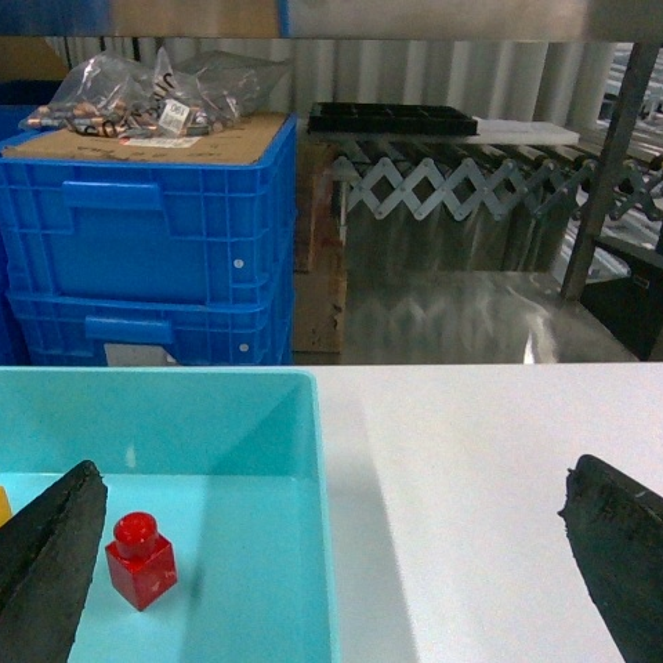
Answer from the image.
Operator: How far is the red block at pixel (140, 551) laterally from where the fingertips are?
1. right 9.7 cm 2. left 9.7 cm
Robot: 2
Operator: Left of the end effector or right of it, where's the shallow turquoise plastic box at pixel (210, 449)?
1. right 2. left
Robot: 2
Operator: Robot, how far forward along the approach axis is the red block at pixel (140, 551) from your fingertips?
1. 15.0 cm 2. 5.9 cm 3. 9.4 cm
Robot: 1
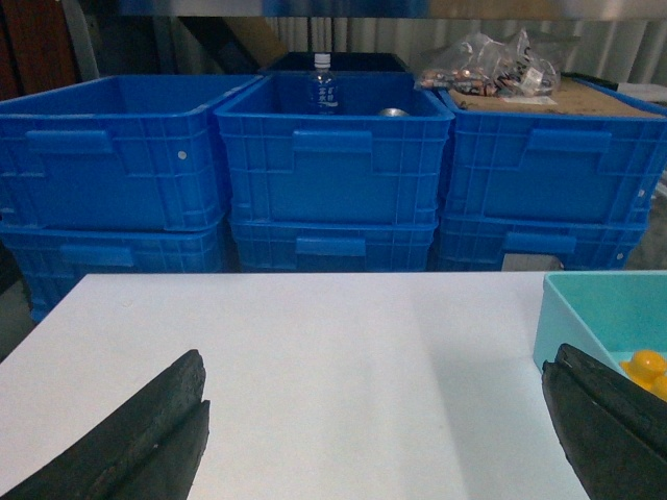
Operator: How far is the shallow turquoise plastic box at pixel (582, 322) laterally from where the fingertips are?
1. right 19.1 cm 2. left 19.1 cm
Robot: 1
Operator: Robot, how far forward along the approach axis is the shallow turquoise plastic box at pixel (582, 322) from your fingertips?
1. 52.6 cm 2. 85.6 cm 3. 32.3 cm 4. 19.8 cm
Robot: 4
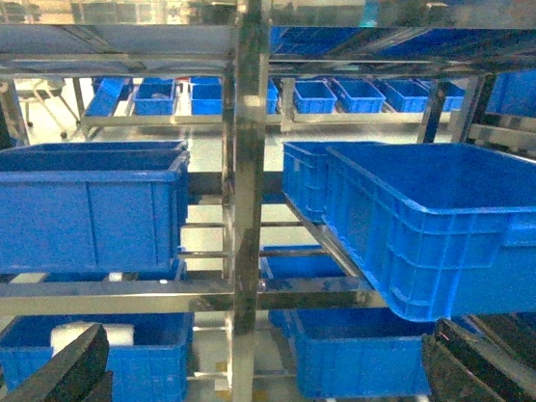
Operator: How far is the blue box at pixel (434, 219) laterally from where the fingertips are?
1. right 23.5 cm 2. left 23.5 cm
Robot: 1
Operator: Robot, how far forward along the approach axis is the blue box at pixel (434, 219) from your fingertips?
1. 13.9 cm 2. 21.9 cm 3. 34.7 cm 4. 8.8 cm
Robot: 3
